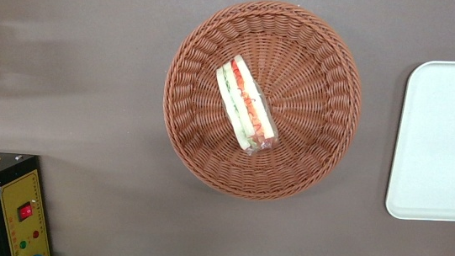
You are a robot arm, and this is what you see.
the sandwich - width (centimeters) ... 5.4
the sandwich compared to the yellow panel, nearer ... sandwich
